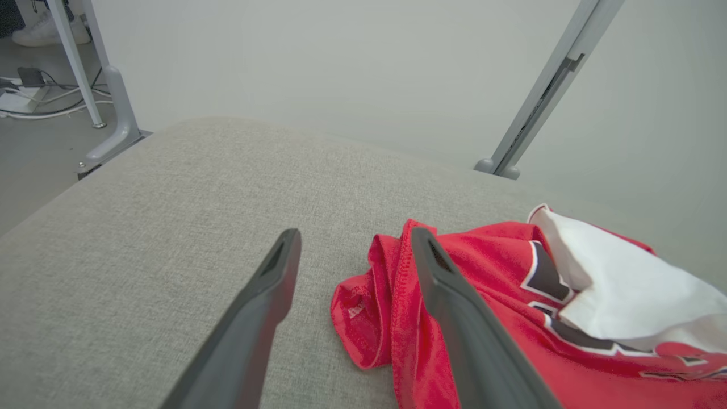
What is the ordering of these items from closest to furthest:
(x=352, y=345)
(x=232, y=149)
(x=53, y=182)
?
1. (x=352, y=345)
2. (x=232, y=149)
3. (x=53, y=182)

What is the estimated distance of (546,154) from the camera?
2.240 feet

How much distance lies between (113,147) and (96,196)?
75.6 centimetres

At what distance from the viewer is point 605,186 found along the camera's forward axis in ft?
2.327

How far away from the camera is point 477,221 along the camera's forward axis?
27.3 cm

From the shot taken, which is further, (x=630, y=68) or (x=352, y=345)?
(x=630, y=68)

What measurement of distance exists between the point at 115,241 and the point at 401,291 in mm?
202

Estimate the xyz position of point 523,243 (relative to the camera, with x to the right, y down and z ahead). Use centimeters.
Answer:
(10.5, 1.8, 18.1)

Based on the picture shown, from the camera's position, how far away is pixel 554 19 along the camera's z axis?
19.82 inches

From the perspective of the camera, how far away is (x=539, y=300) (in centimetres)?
16.9

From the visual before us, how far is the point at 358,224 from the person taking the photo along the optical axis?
0.239 meters

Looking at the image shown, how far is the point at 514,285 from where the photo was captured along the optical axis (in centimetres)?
17.0

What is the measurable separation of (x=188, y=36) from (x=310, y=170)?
0.588 metres

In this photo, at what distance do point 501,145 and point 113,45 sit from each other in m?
0.981

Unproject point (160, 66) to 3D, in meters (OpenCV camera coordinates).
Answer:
(-0.500, -0.368, 0.665)

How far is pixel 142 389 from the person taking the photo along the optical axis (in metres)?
0.131
